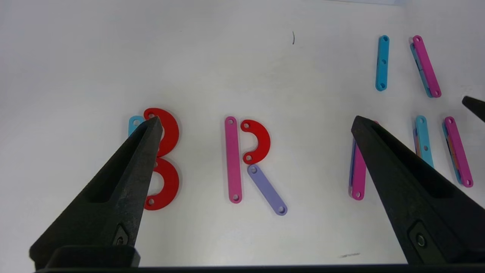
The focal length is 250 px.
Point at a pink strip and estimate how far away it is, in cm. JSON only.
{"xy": [233, 157], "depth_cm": 36.4}
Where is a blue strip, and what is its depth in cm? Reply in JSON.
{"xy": [383, 51], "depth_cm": 46.8}
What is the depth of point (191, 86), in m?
0.383
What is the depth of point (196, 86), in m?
0.384
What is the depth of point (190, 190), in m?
0.347
